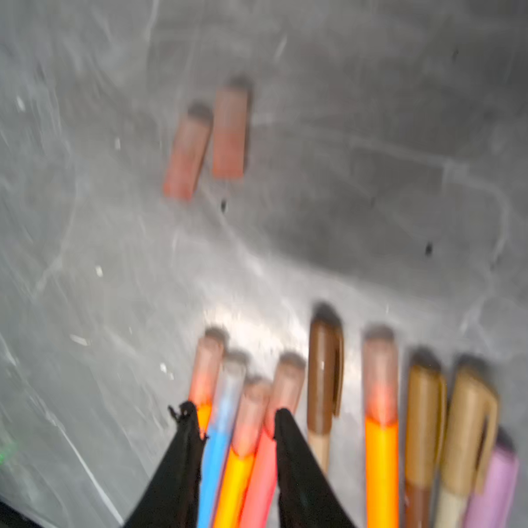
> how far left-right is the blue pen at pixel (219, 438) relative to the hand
left: 0.7cm
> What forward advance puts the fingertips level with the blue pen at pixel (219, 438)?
about 5.0cm
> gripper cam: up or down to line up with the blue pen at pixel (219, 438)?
down
